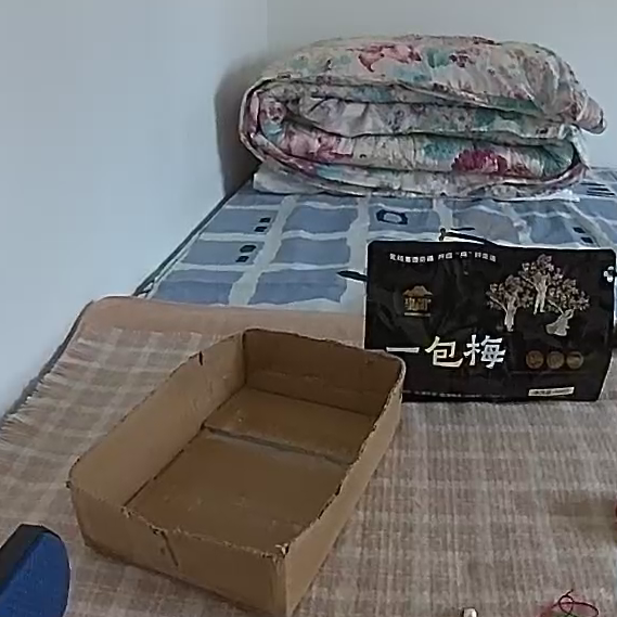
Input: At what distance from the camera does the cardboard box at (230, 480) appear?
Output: I'd say 20.4 inches.
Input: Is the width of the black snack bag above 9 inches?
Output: no
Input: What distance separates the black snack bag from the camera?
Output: Around 24.0 inches.
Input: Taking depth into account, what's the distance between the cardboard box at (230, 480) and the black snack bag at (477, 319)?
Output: About 10.5 inches apart.
